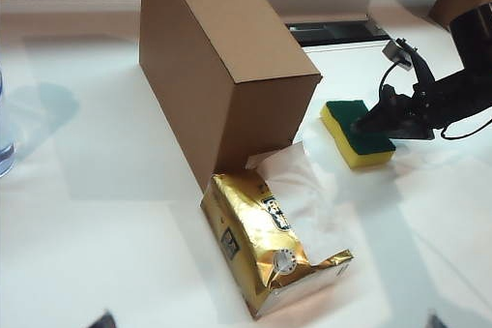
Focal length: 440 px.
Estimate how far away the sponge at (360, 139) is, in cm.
64.6
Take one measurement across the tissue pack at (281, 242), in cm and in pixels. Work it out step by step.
Real size ≈ 13.6 cm
Endpoints: (248, 170), (306, 294)
Size in the image = sqrt((306 - 248)^2 + (294 - 170)^2) = 137 px
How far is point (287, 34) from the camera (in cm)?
43.6
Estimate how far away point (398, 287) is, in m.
0.50
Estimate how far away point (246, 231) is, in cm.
40.9
